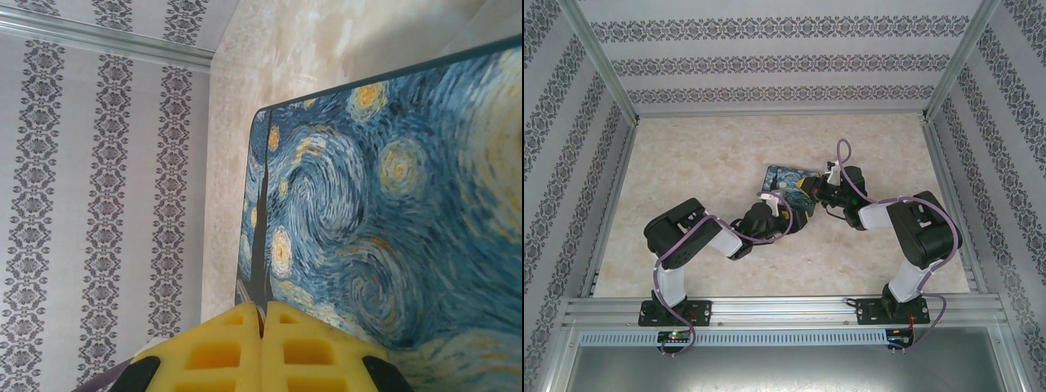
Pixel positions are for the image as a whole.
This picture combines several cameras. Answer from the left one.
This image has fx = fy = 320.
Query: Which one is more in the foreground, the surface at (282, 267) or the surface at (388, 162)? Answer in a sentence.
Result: From the camera's viewpoint, the closer of the surface at (282, 267) and the surface at (388, 162) is the surface at (388, 162).
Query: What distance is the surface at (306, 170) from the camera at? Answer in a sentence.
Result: From where the picture was taken, the surface at (306, 170) is about 11.8 cm away.
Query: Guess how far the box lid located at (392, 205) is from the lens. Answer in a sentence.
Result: The box lid located at (392, 205) has a depth from the camera of 7.7 cm.
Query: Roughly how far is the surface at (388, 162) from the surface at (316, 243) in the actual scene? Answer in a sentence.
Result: The straight-line distance between the surface at (388, 162) and the surface at (316, 243) is 4.1 cm.
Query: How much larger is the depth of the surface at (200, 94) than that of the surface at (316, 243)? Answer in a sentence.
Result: Relative to the camera, the surface at (200, 94) is deeper than the surface at (316, 243) by 66.0 cm.
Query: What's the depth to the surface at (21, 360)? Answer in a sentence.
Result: The distance from the camera to the surface at (21, 360) comes out to 61.8 cm.
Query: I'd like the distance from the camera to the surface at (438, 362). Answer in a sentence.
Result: The estimated depth of the surface at (438, 362) from the camera is 6.4 cm.
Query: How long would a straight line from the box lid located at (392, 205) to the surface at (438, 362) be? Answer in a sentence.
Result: The surface at (438, 362) lies at a distance from the box lid located at (392, 205) of about 3.4 cm.
